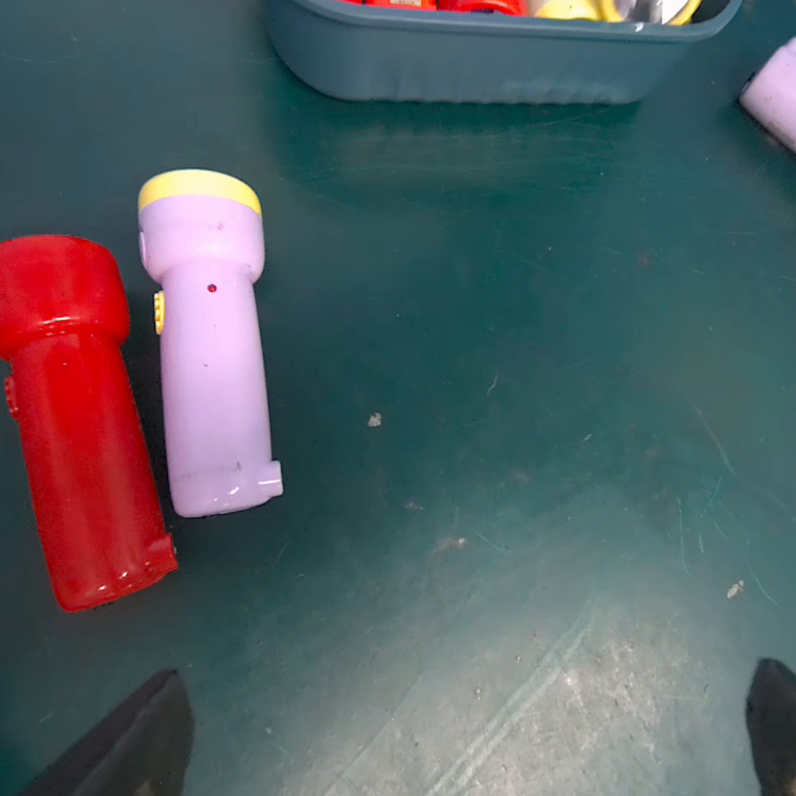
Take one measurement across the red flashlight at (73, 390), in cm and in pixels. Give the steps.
Physical size ≈ 11.5 cm
Edges: (33, 237), (127, 593)
Size in the image = √((127 - 33)² + (593 - 237)²) = 368 px
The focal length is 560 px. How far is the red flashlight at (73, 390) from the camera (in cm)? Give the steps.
Depth = focal length × physical size / size in the image = 560 × 11.5 / 368 = 17.5 cm
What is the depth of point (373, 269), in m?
0.259
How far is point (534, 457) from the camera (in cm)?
25.6
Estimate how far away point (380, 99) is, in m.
0.274
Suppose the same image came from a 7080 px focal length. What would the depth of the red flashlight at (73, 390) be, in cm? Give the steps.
Depth = focal length × physical size / size in the image = 7080 × 11.5 / 368 = 221.2 cm
